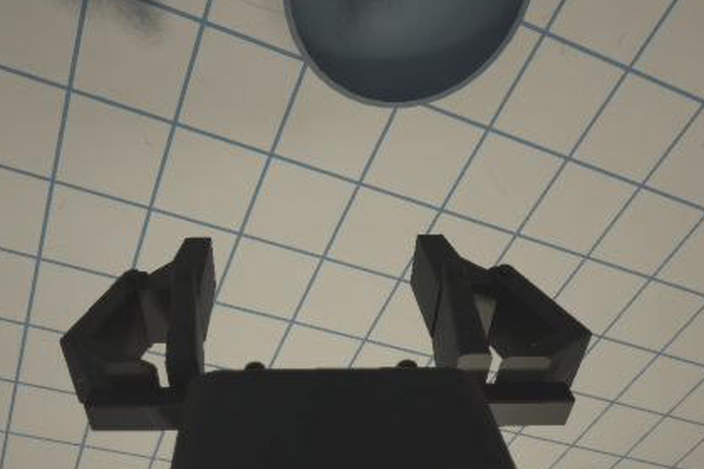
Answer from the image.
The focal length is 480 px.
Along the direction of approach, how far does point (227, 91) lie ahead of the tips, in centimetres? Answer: 11.0 cm.
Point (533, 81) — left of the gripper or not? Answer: No.
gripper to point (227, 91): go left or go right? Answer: Left.
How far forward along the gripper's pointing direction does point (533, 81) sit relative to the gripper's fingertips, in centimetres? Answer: 11.8 cm.
